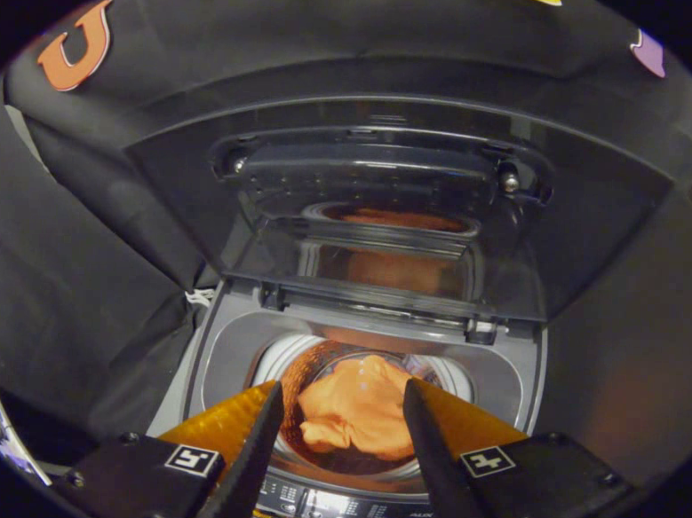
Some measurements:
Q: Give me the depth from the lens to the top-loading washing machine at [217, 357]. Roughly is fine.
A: 11in
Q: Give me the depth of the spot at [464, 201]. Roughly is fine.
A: 5in
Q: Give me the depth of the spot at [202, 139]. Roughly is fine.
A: 6in
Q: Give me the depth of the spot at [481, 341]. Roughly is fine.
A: 9in
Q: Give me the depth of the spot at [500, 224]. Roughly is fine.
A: 6in
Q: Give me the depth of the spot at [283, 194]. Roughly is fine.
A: 7in
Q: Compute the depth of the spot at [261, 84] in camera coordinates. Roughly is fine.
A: 14in
